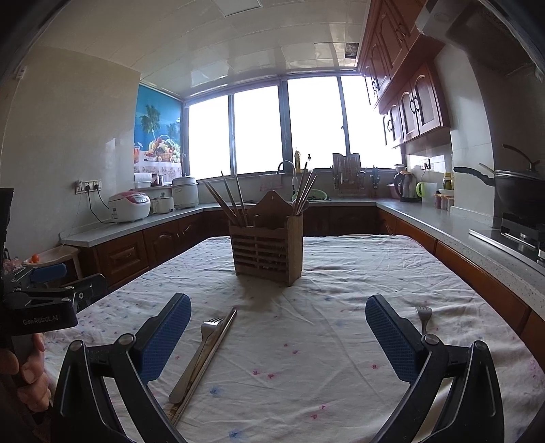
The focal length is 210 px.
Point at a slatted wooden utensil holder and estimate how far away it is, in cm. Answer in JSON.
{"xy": [269, 254], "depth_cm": 41.9}
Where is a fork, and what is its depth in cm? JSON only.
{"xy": [208, 326], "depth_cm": 26.3}
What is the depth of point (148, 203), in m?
1.301
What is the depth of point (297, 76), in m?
1.940
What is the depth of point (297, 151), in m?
2.006
